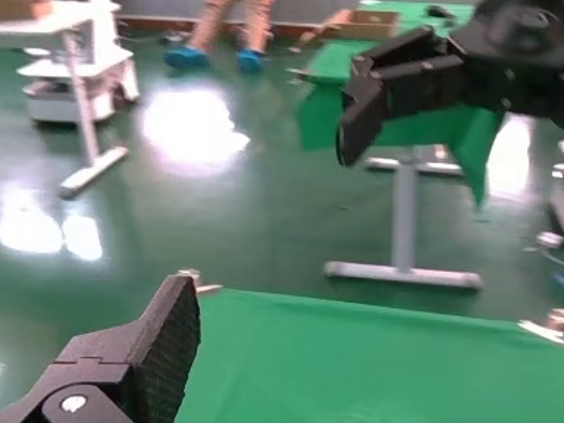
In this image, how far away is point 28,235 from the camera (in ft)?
9.401

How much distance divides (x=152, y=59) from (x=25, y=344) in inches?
133.47

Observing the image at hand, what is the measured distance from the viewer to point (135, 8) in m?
6.036

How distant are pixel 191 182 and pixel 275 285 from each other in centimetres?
100.9

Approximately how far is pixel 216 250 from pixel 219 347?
6.010ft

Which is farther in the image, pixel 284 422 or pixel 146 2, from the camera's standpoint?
pixel 146 2

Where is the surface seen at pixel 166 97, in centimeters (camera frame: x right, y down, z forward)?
(-73.6, -73.6, 439.3)

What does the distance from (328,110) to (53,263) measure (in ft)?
4.557

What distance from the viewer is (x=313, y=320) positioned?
89.9 cm

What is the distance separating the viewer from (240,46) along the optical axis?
18.018ft

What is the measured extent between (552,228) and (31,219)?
228.5 centimetres

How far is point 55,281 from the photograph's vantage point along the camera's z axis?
253.9cm

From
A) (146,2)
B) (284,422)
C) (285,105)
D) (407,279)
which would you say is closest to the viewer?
(284,422)

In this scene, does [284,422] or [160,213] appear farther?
[160,213]

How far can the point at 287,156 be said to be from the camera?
11.476 feet

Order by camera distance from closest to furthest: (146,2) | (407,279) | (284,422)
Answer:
(284,422) → (407,279) → (146,2)

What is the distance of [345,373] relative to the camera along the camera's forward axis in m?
0.799

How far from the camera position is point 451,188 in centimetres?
297.9

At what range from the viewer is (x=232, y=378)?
2.632ft

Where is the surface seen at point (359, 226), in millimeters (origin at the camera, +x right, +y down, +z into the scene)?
(341, 70, 2784)

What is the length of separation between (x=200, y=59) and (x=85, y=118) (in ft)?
6.933

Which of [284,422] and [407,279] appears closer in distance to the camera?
[284,422]

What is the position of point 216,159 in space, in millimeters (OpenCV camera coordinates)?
(-334, -270, 3500)
